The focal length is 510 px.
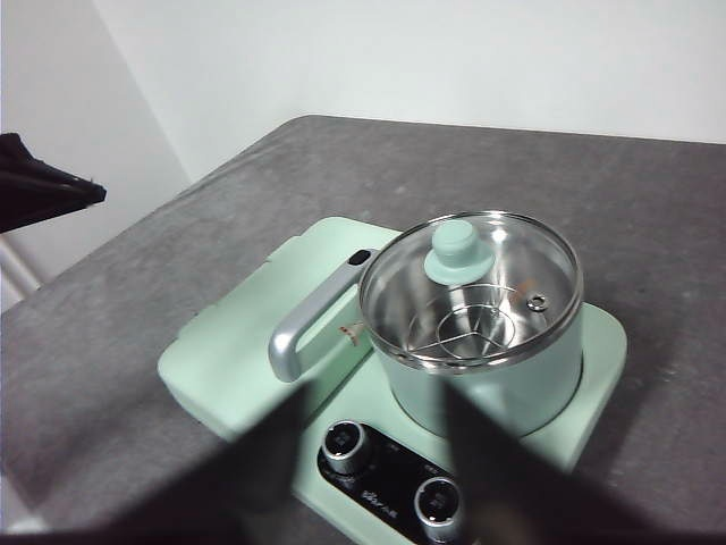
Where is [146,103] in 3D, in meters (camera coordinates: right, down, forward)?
(-0.651, -0.483, 1.487)

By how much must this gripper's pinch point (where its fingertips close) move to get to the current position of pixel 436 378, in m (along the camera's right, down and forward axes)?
(0.040, 0.039, 0.202)

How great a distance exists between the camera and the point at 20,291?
1.401m

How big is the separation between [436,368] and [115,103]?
4.691 ft

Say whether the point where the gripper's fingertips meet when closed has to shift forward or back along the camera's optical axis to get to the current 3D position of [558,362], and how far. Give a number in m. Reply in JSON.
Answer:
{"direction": "forward", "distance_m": 0.208}

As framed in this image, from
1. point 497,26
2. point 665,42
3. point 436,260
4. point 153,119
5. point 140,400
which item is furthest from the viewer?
point 153,119

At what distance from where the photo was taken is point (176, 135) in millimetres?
1550

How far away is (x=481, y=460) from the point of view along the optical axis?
8.3 centimetres

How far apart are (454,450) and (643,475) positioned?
0.346 meters

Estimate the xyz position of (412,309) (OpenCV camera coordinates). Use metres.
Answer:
(0.031, 0.030, 0.395)

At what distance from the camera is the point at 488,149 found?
79.0 cm

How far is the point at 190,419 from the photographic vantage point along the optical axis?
0.531 m

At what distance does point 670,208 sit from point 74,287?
834mm

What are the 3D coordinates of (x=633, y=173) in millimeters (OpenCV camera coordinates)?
(327, -122, 644)

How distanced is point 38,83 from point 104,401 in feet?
3.474

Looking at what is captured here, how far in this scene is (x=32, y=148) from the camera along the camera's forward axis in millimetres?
1306

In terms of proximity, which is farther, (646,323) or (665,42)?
(665,42)

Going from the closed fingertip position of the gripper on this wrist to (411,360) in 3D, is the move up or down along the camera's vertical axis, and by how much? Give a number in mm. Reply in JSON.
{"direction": "down", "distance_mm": 28}

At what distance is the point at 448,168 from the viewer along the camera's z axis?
2.559ft

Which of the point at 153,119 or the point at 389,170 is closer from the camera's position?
the point at 389,170

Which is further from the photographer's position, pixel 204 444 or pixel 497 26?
pixel 497 26

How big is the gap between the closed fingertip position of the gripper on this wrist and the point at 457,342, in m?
0.257

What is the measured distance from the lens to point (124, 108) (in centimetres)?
144.2

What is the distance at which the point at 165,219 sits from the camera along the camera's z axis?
900 millimetres

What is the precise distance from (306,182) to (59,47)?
88.4 cm

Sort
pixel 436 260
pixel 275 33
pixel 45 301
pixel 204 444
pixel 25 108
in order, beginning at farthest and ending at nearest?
pixel 25 108 → pixel 275 33 → pixel 45 301 → pixel 204 444 → pixel 436 260

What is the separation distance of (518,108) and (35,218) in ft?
2.258
